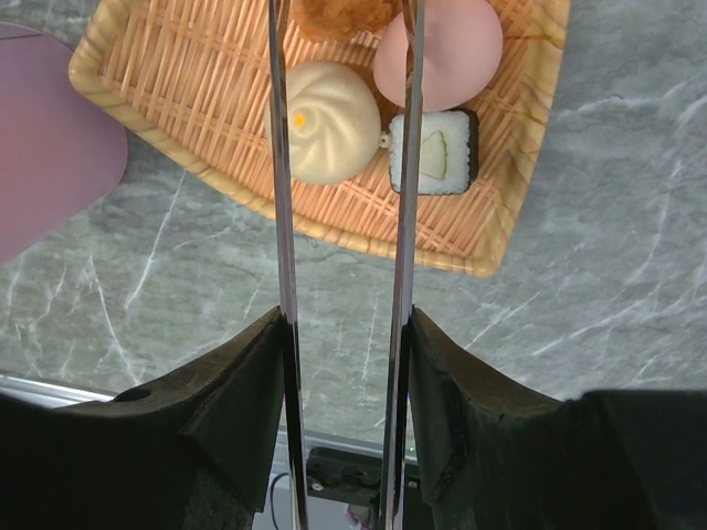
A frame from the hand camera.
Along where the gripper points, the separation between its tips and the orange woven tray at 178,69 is 125 mm.
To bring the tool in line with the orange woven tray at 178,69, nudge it left.
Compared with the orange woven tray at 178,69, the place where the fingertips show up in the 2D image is lower.
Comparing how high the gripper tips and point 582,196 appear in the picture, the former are lower.
